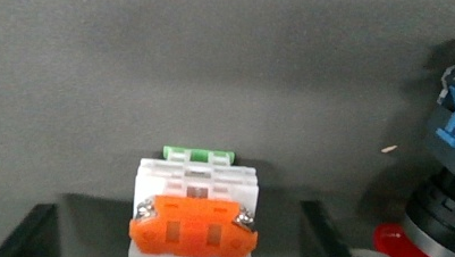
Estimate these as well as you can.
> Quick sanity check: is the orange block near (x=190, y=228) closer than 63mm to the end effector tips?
Yes.
